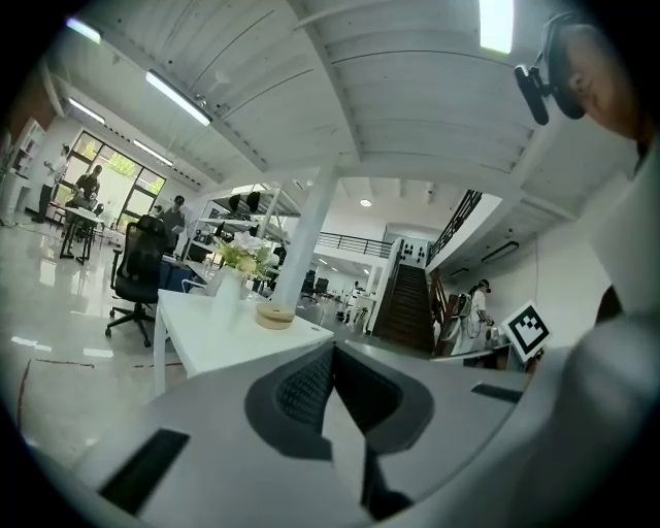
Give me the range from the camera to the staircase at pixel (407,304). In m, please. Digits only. 4.08
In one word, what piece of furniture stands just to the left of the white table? Chair
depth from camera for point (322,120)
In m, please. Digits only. 1.53
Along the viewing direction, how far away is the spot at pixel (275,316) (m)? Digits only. 0.70
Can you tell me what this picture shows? A fisheye view from a gripper in a bright, white workshop-like space, with a white table holding a vase of flowers, a black office chair, a staircase and several people around the room.
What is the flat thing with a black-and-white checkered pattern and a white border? A square fiducial marker
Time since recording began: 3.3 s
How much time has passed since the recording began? 3.3 seconds
